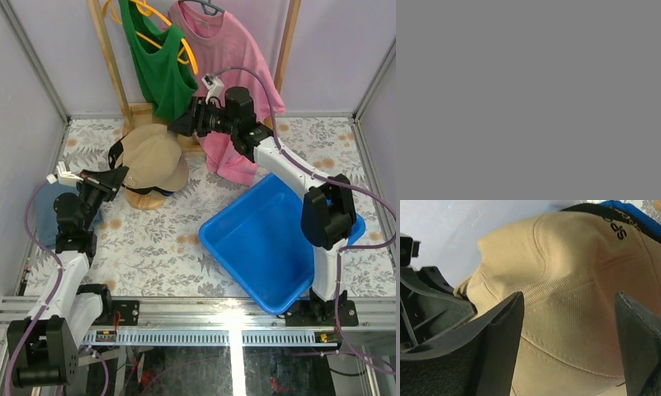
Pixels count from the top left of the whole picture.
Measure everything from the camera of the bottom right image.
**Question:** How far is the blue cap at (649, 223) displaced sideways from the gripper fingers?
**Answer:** right: 8.7 centimetres

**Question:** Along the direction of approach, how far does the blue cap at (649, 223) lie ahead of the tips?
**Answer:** about 14.3 centimetres

